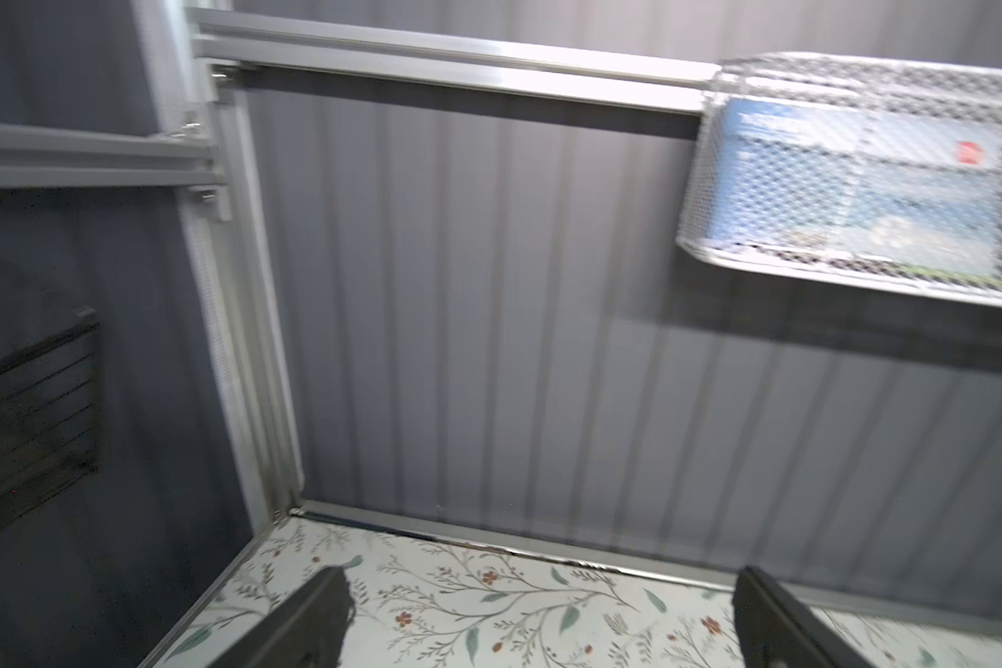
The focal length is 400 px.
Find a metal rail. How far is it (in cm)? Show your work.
Location: (565, 73)
Edge pixels: (198, 33), (701, 88)
Apparent size = √((701 − 198)² + (88 − 33)²) = 506 px
Physical size ≈ 41.0 cm
Depth = focal length × physical size / apparent size = 400 × 41.0 / 506 = 32.4 cm
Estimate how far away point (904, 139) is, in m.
0.27
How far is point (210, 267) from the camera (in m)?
0.39
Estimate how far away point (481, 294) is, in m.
0.41
